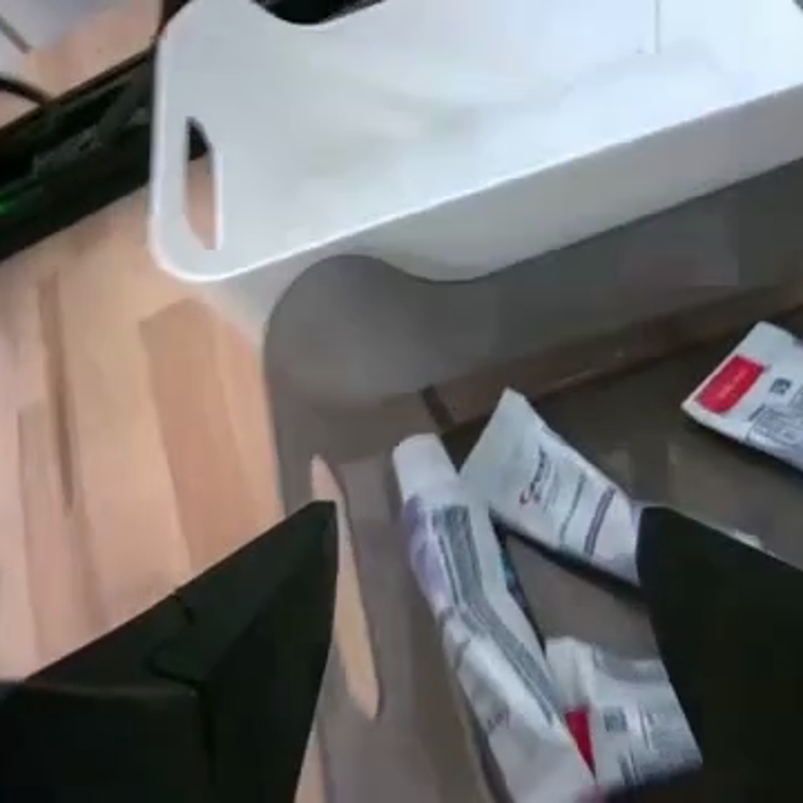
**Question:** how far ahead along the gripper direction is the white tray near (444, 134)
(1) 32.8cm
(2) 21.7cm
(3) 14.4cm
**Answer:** (2)

